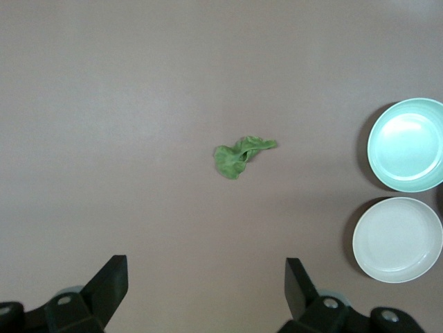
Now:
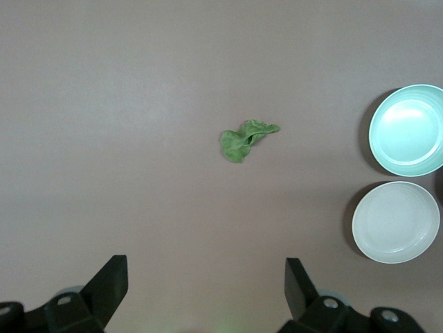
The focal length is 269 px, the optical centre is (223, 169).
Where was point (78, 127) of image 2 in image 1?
[68, 144]
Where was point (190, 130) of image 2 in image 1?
[184, 146]
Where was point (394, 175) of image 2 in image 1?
[395, 190]
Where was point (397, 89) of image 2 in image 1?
[395, 102]
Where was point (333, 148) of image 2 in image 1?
[331, 163]
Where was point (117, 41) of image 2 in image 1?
[108, 57]
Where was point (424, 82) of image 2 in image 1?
[422, 96]
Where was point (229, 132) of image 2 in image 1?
[223, 148]
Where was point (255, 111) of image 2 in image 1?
[250, 126]
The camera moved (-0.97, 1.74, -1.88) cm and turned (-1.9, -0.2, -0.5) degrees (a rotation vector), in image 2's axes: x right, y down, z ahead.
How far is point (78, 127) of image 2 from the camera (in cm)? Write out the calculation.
Same point in image 1: (68, 144)
Lens distortion: small
Corrected for the turn = (68, 144) rotated by (1.9, 0.2, 0.5) degrees = (69, 134)
Parallax in x = 69 - 78 = -9 px, too small to triangulate
Depth by eye: about 62.0 cm
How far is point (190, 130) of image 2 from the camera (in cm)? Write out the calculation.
Same point in image 1: (184, 146)
Lens distortion: small
Corrected for the turn = (184, 146) rotated by (1.9, 0.2, 0.5) degrees = (185, 137)
Parallax in y = 137 - 130 = 7 px, too small to triangulate
Depth by eye: about 61.5 cm
